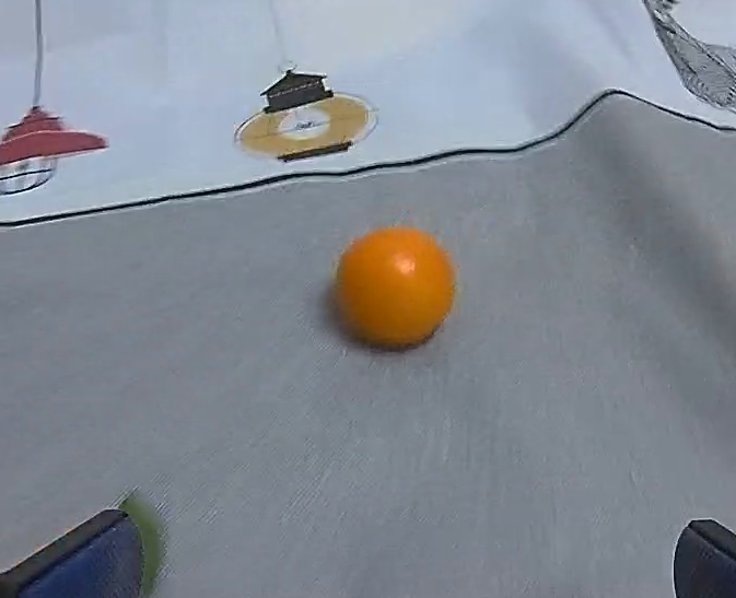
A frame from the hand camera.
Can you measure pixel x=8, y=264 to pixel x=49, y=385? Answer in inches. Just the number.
3.1
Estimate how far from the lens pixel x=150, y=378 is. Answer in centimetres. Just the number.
26.0
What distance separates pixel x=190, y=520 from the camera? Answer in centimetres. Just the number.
21.6
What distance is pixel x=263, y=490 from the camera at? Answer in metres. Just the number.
0.225
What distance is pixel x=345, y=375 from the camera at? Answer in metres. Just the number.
0.260
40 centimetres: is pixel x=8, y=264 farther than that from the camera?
nope
